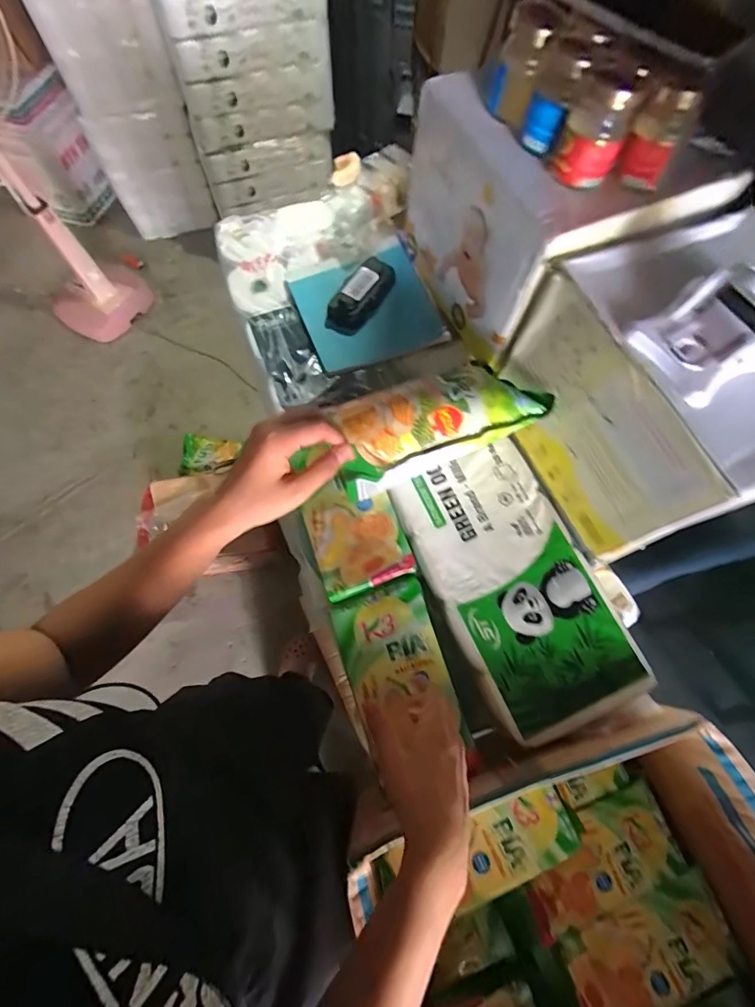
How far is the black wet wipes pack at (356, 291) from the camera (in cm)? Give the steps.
Opposite edges: (385, 262), (334, 331)
True span ≈ 11.3 cm
Span in the image = √((385 - 334)² + (331 - 262)²) = 86 px
Focal length ≈ 420 px
Depth = focal length · true span / span in the image = 420 · 11.3 / 86 = 55.2 cm
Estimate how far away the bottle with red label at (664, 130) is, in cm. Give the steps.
Opposite edges: (685, 87), (627, 186)
True span ≈ 9.9 cm
Span in the image = √((685 - 627)² + (186 - 87)²) = 115 px
Depth = focal length · true span / span in the image = 420 · 9.9 / 115 = 36.2 cm
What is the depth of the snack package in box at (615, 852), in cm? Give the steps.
Opposite edges: (528, 898), (666, 821)
True span ≈ 19.4 cm
Span in the image = √((666 - 528)² + (898 - 821)²) = 158 px
Depth = focal length · true span / span in the image = 420 · 19.4 / 158 = 51.6 cm
